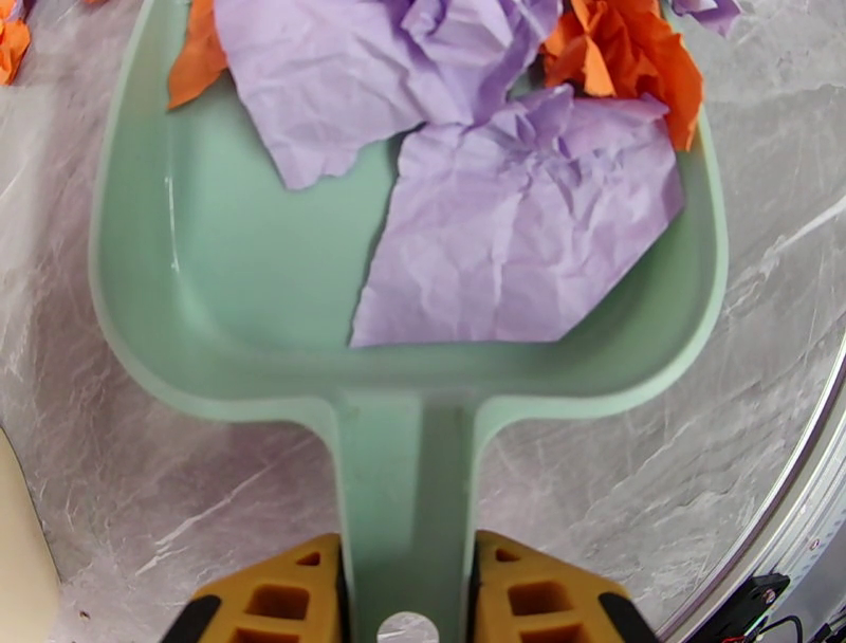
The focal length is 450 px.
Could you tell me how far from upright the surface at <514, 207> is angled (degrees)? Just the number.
72
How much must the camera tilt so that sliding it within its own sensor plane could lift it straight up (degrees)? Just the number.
72
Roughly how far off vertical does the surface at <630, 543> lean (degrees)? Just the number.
90
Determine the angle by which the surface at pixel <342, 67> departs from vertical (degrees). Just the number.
72
